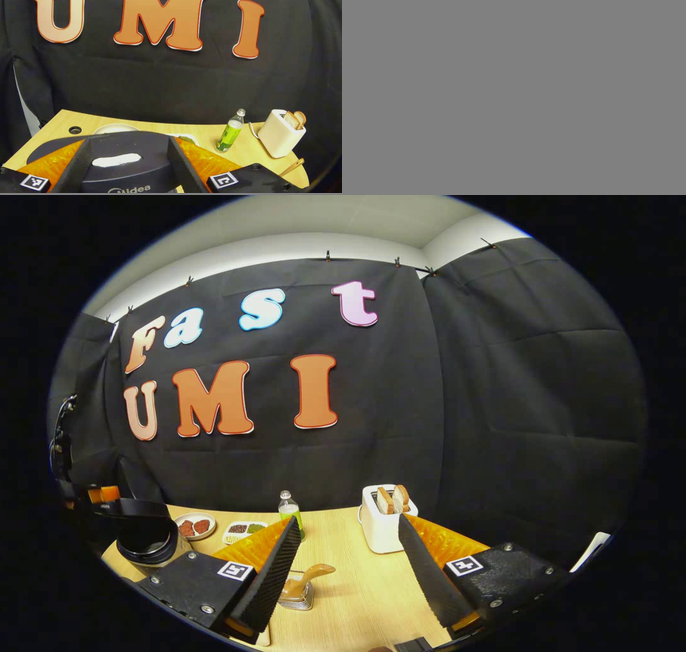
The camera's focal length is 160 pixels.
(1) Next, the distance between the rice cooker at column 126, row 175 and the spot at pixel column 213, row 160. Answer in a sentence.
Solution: As the crow flies, the rice cooker at column 126, row 175 to the spot at pixel column 213, row 160 is 69 millimetres.
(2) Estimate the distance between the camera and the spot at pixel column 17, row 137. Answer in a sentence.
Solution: The depth of the spot at pixel column 17, row 137 is 650 millimetres.
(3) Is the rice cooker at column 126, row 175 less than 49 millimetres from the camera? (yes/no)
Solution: No
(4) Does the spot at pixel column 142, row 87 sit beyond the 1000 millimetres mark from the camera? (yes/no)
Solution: No
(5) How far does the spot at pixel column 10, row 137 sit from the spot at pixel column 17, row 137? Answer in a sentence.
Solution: A string stretched from the spot at pixel column 17, row 137 to the spot at pixel column 10, row 137 would measure 68 millimetres.
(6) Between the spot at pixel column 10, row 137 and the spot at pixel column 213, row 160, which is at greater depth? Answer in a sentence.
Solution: Of the spot at pixel column 10, row 137 and the spot at pixel column 213, row 160, the more remote from the camera is the spot at pixel column 10, row 137.
